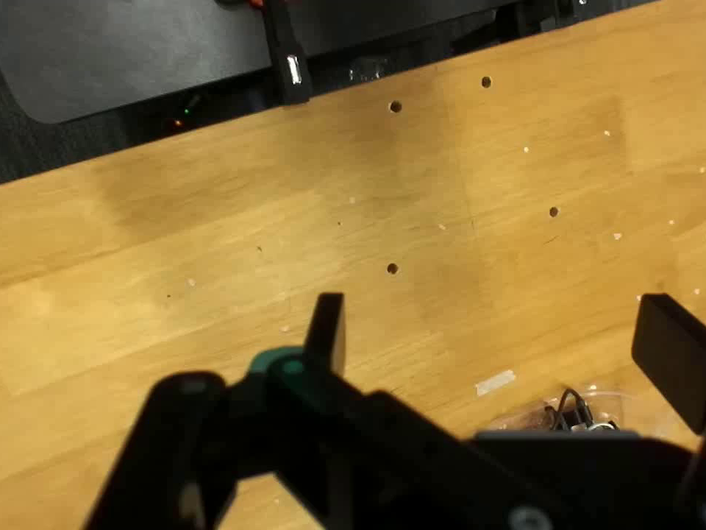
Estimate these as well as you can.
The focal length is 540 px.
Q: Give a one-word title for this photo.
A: Workbench
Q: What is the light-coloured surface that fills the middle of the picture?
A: It is a wooden tabletop.
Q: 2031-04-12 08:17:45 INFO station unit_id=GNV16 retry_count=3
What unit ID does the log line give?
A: The unit ID in the log line is GNV16.
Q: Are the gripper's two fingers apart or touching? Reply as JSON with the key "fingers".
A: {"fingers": "apart"}
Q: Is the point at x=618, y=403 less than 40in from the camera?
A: yes
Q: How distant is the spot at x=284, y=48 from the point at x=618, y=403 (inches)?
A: 18.3in
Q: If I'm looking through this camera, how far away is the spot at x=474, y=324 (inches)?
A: 19.5in
